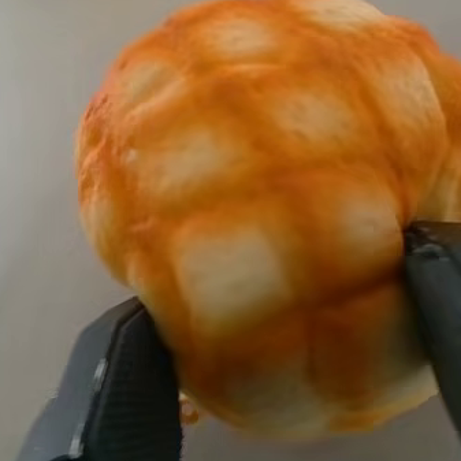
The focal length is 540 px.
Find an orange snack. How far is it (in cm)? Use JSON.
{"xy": [264, 141], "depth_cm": 7.9}
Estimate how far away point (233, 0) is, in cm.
10.0
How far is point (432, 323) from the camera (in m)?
0.075
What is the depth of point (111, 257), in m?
0.091
